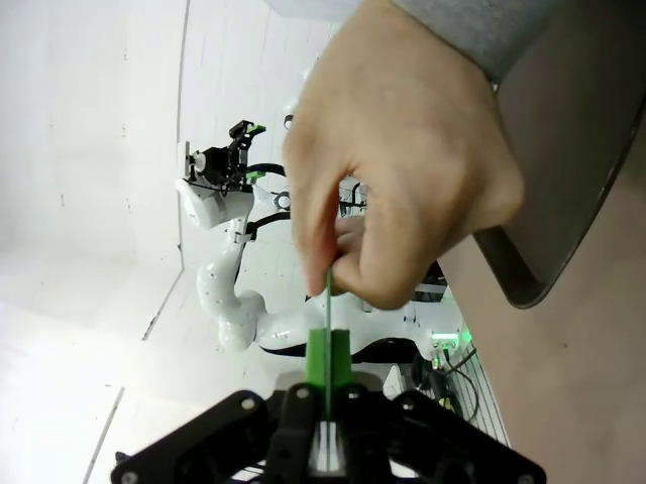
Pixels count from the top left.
What's the distance from my viewpoint to the point at (174,187)? Reply in plain English.
=> The point at (174,187) is at a depth of 3.19 m.
I need to know which is nearer the camera, the point at (342,386) or the point at (99,166). Reply in plain English.
=> Checking the point at (342,386) against the point at (99,166), the one with less depth is the point at (342,386).
Depth estimate for the point at (212,126), please. Reply in plain English.
=> The estimated depth of the point at (212,126) from the camera is 2.89 m.
The point at (290,84) further away than the point at (180,297)? (Y/N)
=> N
Measure the straight-line distance from the point at (290,84) to the point at (212,126). Reply in plain English.
=> The distance of the point at (290,84) from the point at (212,126) is about 0.76 m.
I want to know how far the point at (206,162) is from the camera. Reply in plain English.
=> The z-distance from the camera to the point at (206,162) is 0.70 m.
